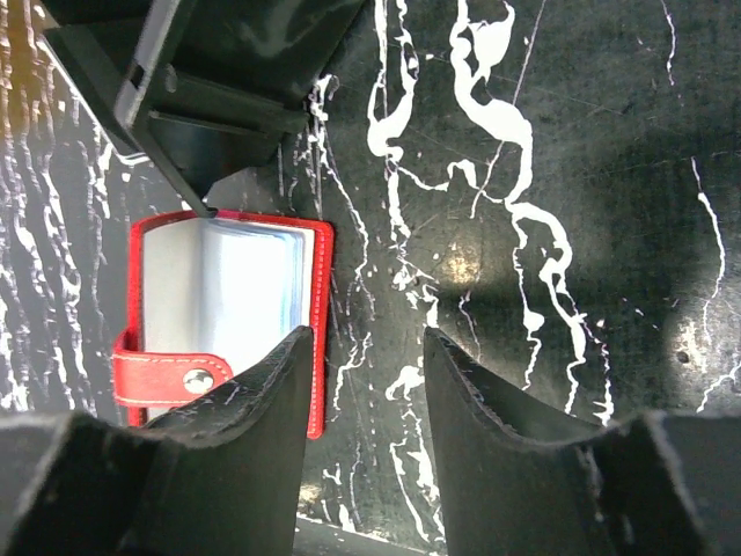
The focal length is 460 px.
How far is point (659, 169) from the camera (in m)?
0.14
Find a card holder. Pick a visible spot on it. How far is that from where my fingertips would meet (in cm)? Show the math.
Where the fingertips would meet: at (369, 342), depth ~ 14.9 cm
Card holder: at (222, 284), depth ~ 21.2 cm
Ahead = object depth - fingertip depth = 21.2 - 14.9 = 6.3 cm
Right of the fingertips ~ -6.9 cm
Down from the fingertips ~ -1.9 cm
Straight-line distance = sqrt(ahead**2 + right**2 + down**2) = sqrt(6.3**2 + (-6.9)**2 + (-1.9)**2) = 9.5 cm
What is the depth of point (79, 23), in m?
0.20
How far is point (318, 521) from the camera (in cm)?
22.8
